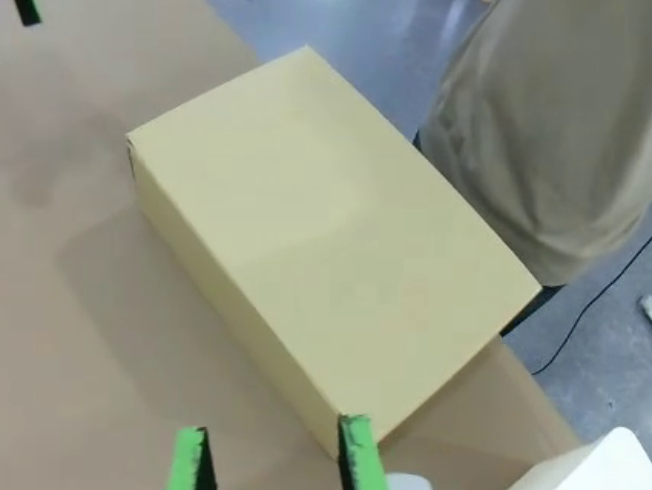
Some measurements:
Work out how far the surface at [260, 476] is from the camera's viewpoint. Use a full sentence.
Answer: From where the picture was taken, the surface at [260, 476] is about 46.5 centimetres away.
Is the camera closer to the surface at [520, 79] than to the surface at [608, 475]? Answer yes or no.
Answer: No
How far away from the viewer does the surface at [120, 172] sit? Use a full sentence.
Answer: From the look of it, the surface at [120, 172] is 58.4 centimetres from the camera.
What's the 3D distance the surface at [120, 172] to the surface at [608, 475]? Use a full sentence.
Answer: The Euclidean distance from the surface at [120, 172] to the surface at [608, 475] measures 57.0 centimetres.
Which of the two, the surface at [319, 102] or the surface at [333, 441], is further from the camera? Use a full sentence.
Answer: Of the surface at [319, 102] and the surface at [333, 441], the more distant from the viewpoint is the surface at [319, 102].
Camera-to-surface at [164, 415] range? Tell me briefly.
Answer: The surface at [164, 415] is at a depth of 47.6 centimetres.
